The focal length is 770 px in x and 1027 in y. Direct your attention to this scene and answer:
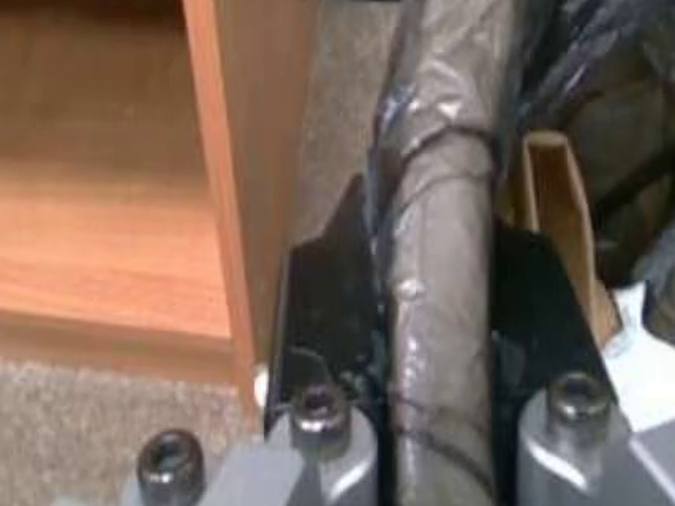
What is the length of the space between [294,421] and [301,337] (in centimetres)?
1.7

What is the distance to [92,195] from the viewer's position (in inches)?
20.81

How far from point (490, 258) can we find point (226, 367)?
433 millimetres

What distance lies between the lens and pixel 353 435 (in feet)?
0.33

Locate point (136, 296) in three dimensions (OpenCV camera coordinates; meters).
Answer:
(-0.125, 0.019, 0.493)

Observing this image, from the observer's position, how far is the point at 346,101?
650 mm

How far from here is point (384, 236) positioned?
0.386 ft

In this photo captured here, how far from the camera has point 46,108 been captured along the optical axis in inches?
22.14

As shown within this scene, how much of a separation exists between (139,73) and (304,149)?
0.441 feet

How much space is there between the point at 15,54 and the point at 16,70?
1.5cm

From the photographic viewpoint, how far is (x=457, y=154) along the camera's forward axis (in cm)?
11.4

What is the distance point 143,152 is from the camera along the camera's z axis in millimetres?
545

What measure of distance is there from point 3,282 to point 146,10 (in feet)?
0.67

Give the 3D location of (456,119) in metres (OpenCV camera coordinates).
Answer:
(0.018, -0.015, 0.115)

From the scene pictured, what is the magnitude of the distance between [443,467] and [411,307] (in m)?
0.02

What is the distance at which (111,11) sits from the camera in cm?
60.8

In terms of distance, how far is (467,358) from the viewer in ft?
0.34

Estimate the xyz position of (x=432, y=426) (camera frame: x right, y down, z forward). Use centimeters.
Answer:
(1.2, 1.6, 10.2)
